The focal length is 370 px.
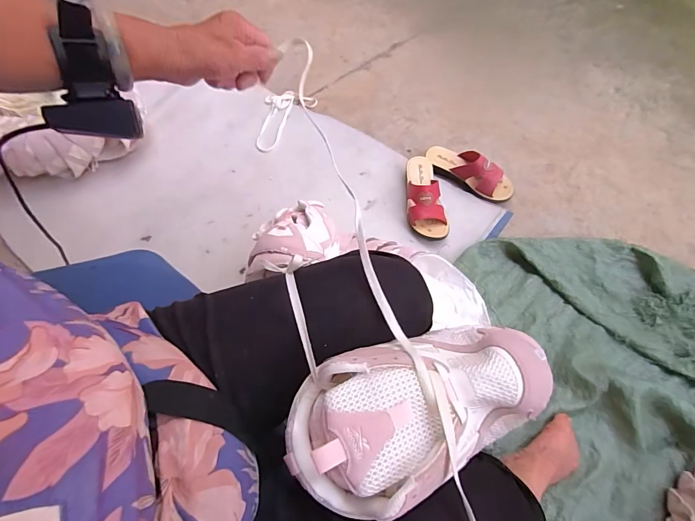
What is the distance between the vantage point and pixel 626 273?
0.783 metres

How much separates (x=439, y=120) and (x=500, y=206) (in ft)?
1.050

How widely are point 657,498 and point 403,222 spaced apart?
2.239 ft

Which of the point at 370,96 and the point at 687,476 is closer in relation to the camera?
the point at 687,476

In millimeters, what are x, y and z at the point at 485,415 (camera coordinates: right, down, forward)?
(113, 127, 305)

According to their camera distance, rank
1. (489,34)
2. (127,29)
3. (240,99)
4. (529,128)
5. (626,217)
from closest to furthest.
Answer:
(127,29)
(626,217)
(529,128)
(240,99)
(489,34)

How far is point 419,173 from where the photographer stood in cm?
91.4

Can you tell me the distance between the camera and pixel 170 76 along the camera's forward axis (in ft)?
1.166

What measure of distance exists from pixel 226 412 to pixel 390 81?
1.095 m

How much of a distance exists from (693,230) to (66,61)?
1.171 meters

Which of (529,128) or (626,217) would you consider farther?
(529,128)

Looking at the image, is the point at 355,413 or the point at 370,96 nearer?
the point at 355,413

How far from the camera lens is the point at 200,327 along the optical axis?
1.145ft

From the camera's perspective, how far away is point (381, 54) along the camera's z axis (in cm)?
120.6

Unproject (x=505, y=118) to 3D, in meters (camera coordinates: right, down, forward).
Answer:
(0.428, -0.387, 1.010)

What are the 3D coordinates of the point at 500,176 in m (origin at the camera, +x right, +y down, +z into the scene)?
(0.373, -0.204, 0.906)

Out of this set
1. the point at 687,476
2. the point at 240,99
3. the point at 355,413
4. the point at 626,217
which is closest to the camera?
the point at 355,413

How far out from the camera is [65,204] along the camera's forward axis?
0.974m

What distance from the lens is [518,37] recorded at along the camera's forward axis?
1.191 m

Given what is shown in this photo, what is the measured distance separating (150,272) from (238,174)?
1.603 feet

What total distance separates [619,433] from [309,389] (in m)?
0.639

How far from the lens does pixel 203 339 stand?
34.5cm

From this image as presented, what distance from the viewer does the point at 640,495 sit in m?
0.623
